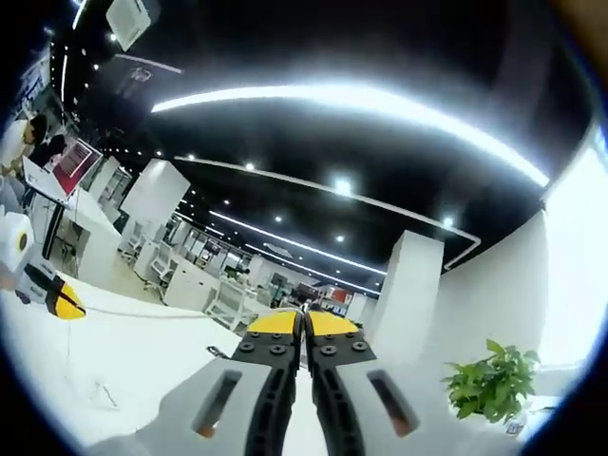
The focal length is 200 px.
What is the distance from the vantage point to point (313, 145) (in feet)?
7.875

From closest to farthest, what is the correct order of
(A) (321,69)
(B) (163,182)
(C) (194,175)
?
(A) (321,69), (B) (163,182), (C) (194,175)

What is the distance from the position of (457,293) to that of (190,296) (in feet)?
13.703

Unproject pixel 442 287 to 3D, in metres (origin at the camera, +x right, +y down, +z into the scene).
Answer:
(2.770, 1.226, 3.129)

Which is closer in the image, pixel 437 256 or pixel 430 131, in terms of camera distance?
pixel 430 131

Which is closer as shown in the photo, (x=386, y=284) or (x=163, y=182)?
(x=386, y=284)

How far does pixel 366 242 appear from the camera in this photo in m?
3.826

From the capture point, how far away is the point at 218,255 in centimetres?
476.7

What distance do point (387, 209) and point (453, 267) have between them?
1959 millimetres

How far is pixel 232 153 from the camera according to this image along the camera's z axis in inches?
125.66

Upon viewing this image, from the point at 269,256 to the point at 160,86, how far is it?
14.658ft

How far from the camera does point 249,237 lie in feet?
16.213

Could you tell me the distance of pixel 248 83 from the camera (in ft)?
5.941

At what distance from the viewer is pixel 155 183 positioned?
366.7 cm

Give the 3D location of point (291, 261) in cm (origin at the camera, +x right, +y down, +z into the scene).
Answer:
(-28.5, 87.6, 481.5)

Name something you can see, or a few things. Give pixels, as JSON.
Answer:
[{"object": "earphone wire", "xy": [146, 316]}, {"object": "white table", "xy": [114, 351]}, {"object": "plant", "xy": [488, 385]}]

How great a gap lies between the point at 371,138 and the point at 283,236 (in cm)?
331.5

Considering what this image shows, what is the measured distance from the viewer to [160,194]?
3822 mm
